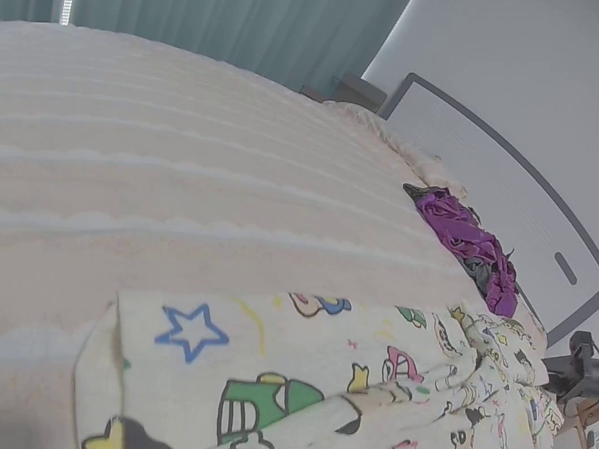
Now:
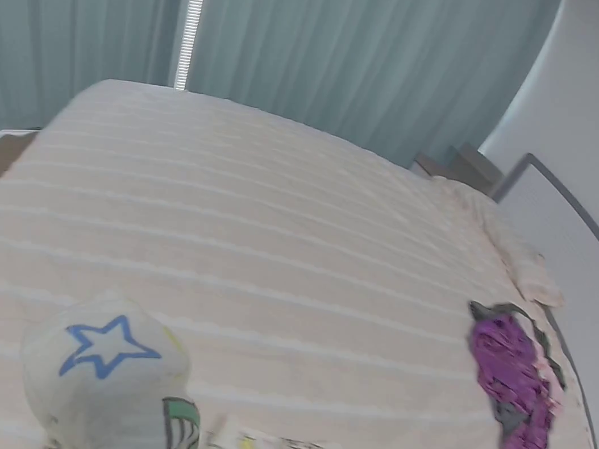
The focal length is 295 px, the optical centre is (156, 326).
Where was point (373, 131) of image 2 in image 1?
[259, 68]
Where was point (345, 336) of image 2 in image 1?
[338, 194]
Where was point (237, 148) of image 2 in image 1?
[150, 59]
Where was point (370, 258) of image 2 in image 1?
[314, 143]
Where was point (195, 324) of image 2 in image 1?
[200, 169]
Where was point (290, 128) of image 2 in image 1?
[189, 55]
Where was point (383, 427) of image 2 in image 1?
[410, 271]
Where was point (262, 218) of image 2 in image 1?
[207, 102]
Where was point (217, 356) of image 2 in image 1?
[244, 199]
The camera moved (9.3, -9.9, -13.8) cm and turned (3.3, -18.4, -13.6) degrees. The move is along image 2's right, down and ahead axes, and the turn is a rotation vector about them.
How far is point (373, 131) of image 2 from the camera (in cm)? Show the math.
In image 1: (259, 68)
Lens distortion: too large to triangulate
Depth ≈ 115.4 cm
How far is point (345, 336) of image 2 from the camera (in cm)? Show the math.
In image 1: (338, 194)
Lens distortion: too large to triangulate
Depth ≈ 37.8 cm
